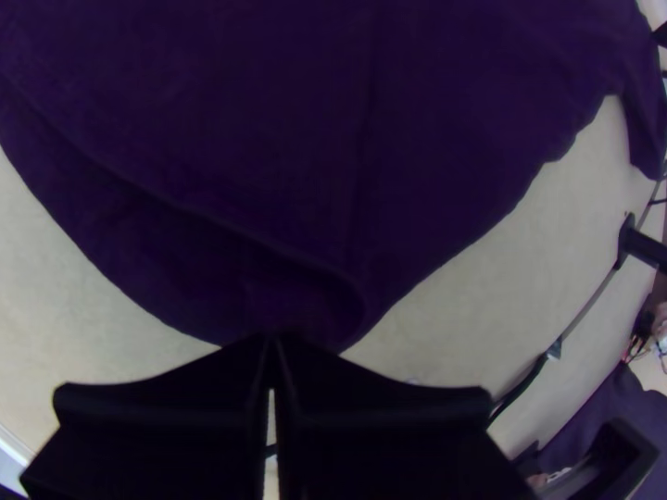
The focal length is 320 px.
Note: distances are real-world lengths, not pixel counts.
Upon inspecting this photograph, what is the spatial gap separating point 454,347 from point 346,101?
162 mm

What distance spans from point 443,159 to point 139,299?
0.508ft

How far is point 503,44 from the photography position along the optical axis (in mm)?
130

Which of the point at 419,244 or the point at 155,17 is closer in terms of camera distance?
the point at 155,17

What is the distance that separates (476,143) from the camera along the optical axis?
0.468ft

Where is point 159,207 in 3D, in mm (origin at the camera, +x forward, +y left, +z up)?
(114, 69, 18)

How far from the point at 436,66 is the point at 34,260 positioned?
0.213 metres

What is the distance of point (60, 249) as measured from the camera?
106mm

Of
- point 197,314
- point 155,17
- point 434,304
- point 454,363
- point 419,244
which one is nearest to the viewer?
point 155,17

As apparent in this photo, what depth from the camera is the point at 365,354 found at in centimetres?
17.3

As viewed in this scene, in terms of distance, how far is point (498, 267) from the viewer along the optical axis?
0.181 metres

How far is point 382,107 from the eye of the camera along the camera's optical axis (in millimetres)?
126

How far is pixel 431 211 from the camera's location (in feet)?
0.484

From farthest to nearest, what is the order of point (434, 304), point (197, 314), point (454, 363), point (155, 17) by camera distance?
point (454, 363) → point (434, 304) → point (197, 314) → point (155, 17)

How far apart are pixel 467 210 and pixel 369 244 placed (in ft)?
0.188

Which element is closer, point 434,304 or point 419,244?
point 419,244

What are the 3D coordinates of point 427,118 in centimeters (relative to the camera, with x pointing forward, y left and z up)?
(13.4, -4.5, 5.9)

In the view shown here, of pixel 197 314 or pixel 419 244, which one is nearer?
pixel 197 314

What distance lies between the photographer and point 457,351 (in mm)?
196

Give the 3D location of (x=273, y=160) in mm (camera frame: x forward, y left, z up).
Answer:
(120, 23, 35)

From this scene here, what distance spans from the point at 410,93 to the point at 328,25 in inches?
1.80

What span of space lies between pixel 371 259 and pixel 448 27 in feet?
0.400

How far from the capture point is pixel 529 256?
188 millimetres
